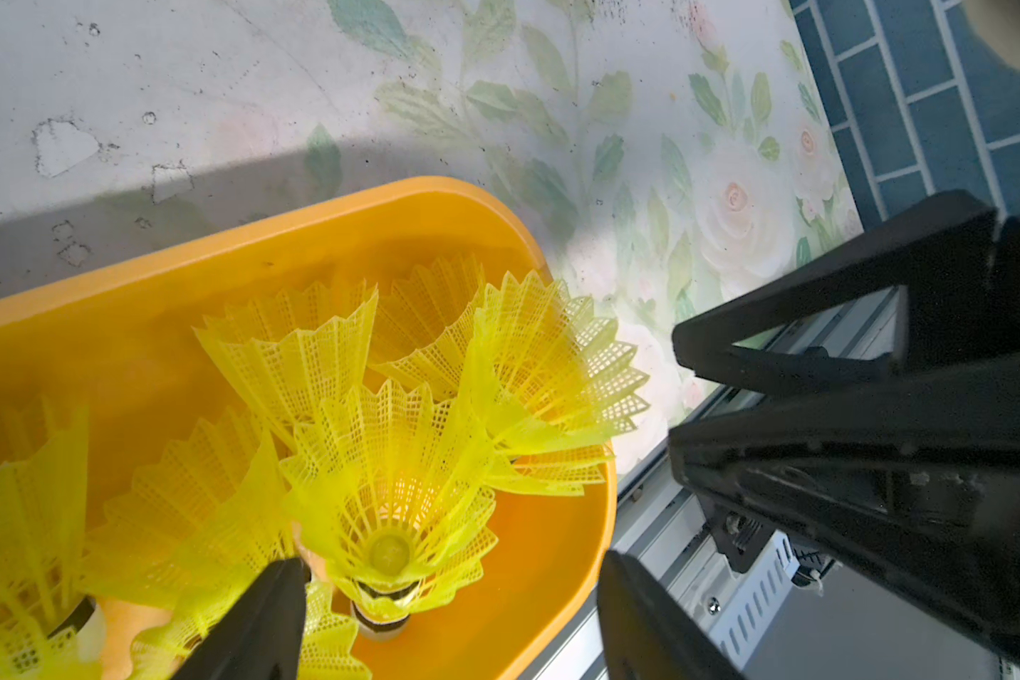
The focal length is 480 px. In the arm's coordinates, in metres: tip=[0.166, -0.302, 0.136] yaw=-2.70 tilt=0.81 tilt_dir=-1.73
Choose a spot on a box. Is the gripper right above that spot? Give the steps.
Box: pixel (301, 226)
Going straight down, the gripper lands at: (347, 495)
Error right in the picture ≈ -0.019 m
Error up in the picture ≈ 0.077 m
Picture right, in the arm's axes = (cos(yaw), sin(yaw)) = (cos(-2.70), sin(-2.70)) = (-0.904, -0.427)
Picture up, in the arm's axes = (-sin(yaw), cos(yaw)) = (0.427, -0.904)
Move = error right × picture right + error up × picture up = -0.019 × (-0.904, -0.427) + 0.077 × (0.427, -0.904) = (0.050, -0.061) m
Goal = tip + move = (0.166, -0.302) + (0.050, -0.061) = (0.216, -0.363) m
Length of the move = √(0.050² + (-0.061)²) = 0.079 m
Lined up (within 0.02 m)? 0.079 ≥ 0.02, so no
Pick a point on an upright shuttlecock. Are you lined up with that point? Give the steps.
Upright shuttlecock: pixel (389, 547)
Going straight down, the gripper lands at: (347, 495)
Error right in the picture ≈ 0.012 m
Error up in the picture ≈ -0.016 m
Picture right, in the arm's axes = (cos(yaw), sin(yaw)) = (cos(-2.70), sin(-2.70)) = (-0.904, -0.427)
Picture up, in the arm's axes = (-sin(yaw), cos(yaw)) = (0.427, -0.904)
Move = error right × picture right + error up × picture up = 0.012 × (-0.904, -0.427) + (-0.016) × (0.427, -0.904) = (-0.018, 0.009) m
Goal = tip + move = (0.166, -0.302) + (-0.018, 0.009) = (0.148, -0.293) m
Length of the move = √((-0.018)² + 0.009²) = 0.02012 m
Lined up (within 0.02 m)? 0.02012 ≥ 0.02, so no
